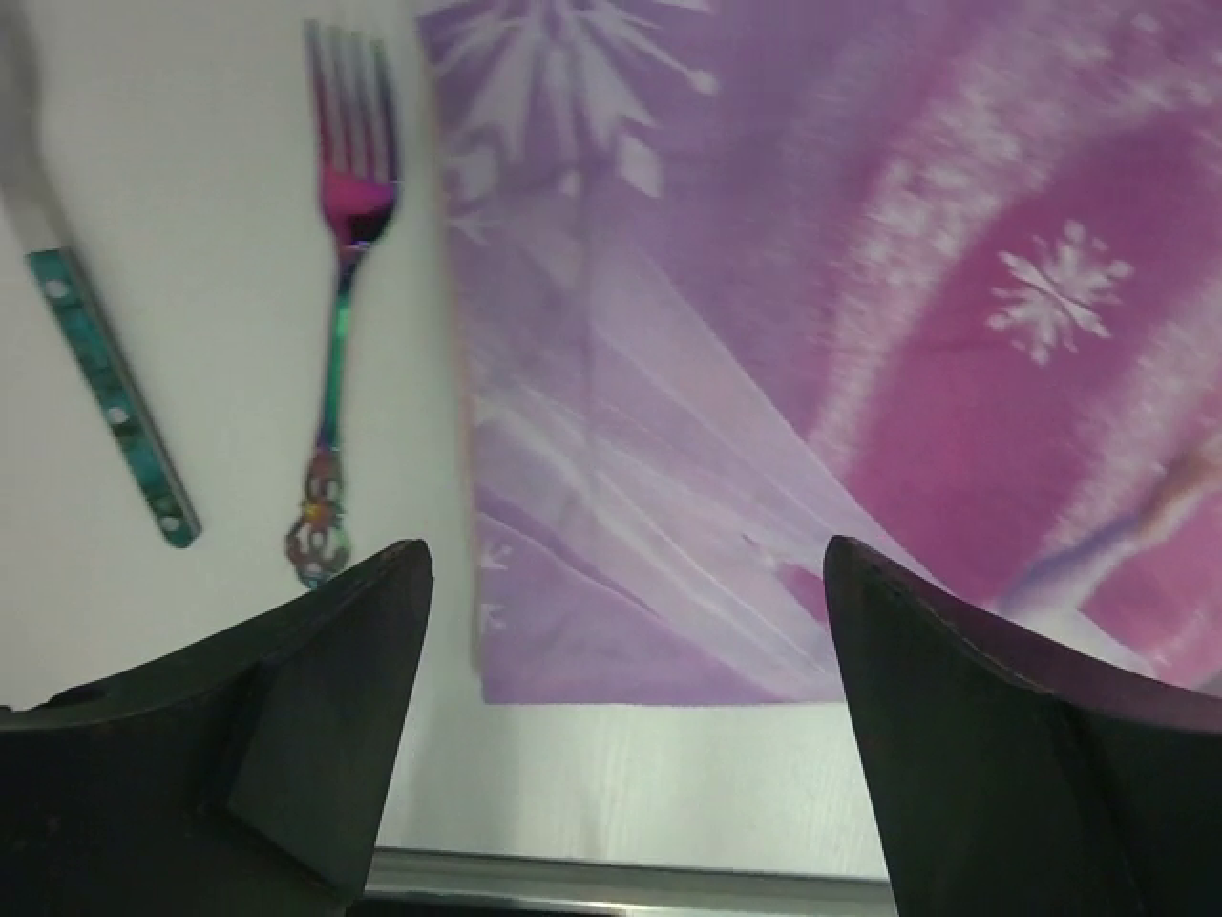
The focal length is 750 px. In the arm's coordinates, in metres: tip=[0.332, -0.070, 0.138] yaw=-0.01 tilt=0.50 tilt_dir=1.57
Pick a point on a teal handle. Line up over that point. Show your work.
Teal handle: at (58, 272)
Where the gripper would land: (631, 385)
Gap right in the picture ~ -0.189 m
Gap up in the picture ~ 0.042 m
Picture right, in the arm's axes = (cos(yaw), sin(yaw)) = (cos(-0.01), sin(-0.01)) = (1.000, -0.010)
Picture up, in the arm's axes = (-sin(yaw), cos(yaw)) = (0.010, 1.000)
Move = gap right * picture right + gap up * picture up = -0.189 * (1.000, -0.010) + 0.042 * (0.010, 1.000) = (-0.189, 0.044) m
Goal = tip + move = (0.332, -0.070) + (-0.189, 0.044) = (0.143, -0.026) m
Distance to move = sqrt((-0.189)**2 + 0.044**2) = 0.194 m
Already lined up (within 0.02 m)? 0.194 >= 0.02, so no
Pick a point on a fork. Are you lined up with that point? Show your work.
Fork: at (350, 71)
Where the gripper would land: (631, 385)
Gap right in the picture ~ -0.087 m
Gap up in the picture ~ 0.101 m
Picture right, in the arm's axes = (cos(yaw), sin(yaw)) = (cos(-0.01), sin(-0.01)) = (1.000, -0.010)
Picture up, in the arm's axes = (-sin(yaw), cos(yaw)) = (0.010, 1.000)
Move = gap right * picture right + gap up * picture up = -0.087 * (1.000, -0.010) + 0.101 * (0.010, 1.000) = (-0.086, 0.102) m
Goal = tip + move = (0.332, -0.070) + (-0.086, 0.102) = (0.246, 0.032) m
Distance to move = sqrt((-0.086)**2 + 0.102**2) = 0.133 m
Lined up (within 0.02 m)? 0.133 >= 0.02, so no
